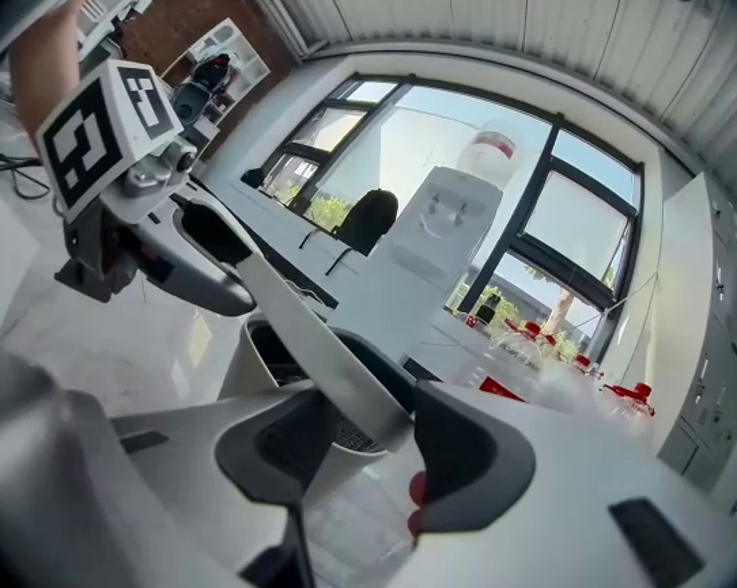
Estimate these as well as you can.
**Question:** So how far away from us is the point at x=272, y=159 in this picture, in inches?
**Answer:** 82.0 inches

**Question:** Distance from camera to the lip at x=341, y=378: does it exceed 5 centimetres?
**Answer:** yes

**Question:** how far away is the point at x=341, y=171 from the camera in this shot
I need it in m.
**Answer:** 1.738 metres

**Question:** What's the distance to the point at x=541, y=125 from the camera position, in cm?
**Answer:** 115.8 centimetres

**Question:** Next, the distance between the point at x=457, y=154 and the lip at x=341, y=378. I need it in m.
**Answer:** 1.924 metres

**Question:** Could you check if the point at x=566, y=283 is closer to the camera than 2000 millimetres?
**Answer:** yes

